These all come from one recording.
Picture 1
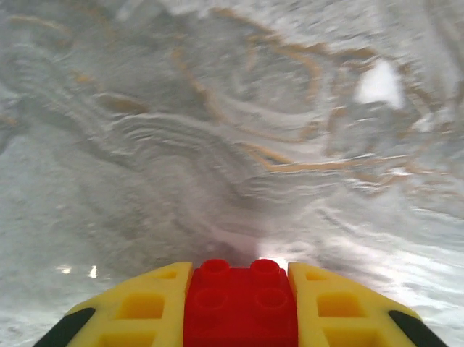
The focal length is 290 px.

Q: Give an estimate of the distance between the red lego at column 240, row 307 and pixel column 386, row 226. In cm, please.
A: 8.2 cm
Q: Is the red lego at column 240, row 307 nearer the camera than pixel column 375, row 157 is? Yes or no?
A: Yes
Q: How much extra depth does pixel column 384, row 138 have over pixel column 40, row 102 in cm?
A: 3.3 cm
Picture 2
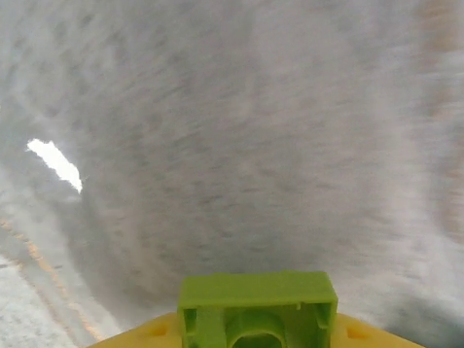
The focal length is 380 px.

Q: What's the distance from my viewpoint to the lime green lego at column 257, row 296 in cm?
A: 7.3 cm
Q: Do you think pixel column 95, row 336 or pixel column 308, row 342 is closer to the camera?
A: Pixel column 308, row 342
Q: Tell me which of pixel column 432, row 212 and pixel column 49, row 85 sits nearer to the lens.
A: Pixel column 49, row 85
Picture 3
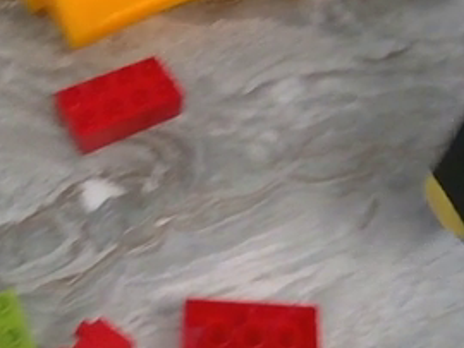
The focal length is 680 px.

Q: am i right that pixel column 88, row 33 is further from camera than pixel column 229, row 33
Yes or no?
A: No
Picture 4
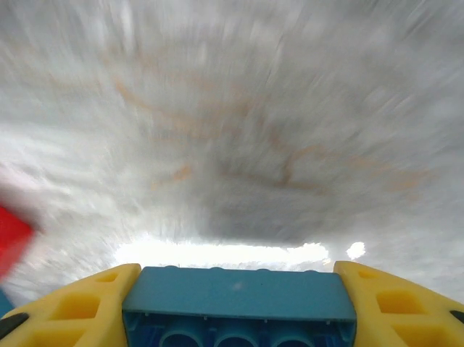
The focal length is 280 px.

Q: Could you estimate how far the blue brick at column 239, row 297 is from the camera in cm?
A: 7.0 cm
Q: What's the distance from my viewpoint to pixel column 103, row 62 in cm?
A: 12.6 cm
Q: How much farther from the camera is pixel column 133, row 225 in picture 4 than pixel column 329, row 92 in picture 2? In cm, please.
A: 5.1 cm
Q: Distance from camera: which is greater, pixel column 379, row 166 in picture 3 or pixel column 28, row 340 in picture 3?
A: Pixel column 379, row 166 in picture 3
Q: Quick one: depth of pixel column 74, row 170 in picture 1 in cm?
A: 8.7 cm
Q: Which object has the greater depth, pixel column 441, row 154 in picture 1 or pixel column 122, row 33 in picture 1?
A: Pixel column 441, row 154 in picture 1
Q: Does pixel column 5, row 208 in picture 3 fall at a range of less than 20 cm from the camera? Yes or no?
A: No
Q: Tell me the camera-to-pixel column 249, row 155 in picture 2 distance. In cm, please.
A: 9.2 cm
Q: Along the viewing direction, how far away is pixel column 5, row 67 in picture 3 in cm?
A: 38.9 cm
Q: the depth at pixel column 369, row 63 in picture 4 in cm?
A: 11.4 cm
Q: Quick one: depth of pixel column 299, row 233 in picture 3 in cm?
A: 36.2 cm
